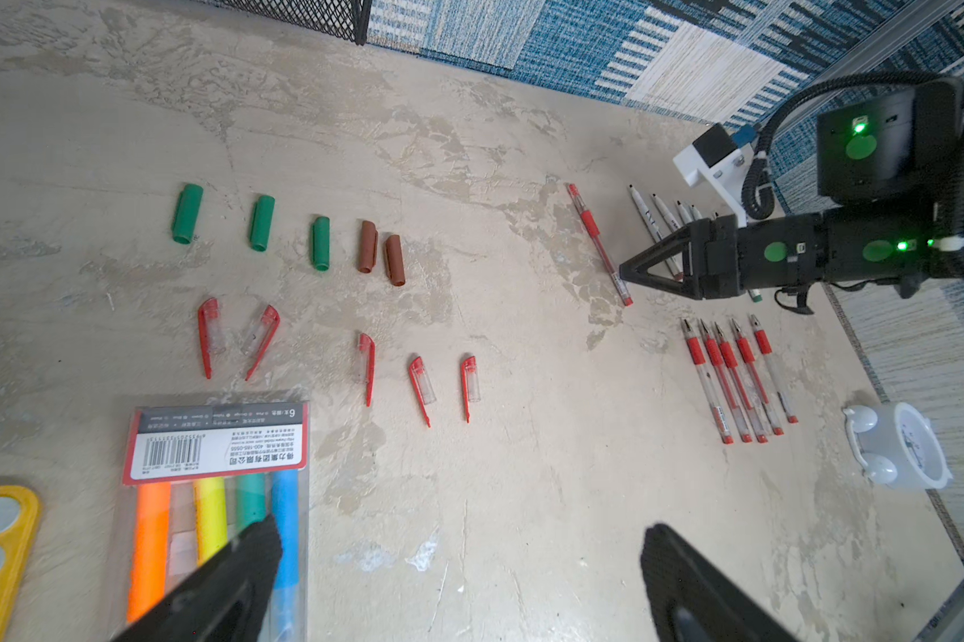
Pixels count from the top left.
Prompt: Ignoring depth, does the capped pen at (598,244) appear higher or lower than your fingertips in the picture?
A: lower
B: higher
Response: B

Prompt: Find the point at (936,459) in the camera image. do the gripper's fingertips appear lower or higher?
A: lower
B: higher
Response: A

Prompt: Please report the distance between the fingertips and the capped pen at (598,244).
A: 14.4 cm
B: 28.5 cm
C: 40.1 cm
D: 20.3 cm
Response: C

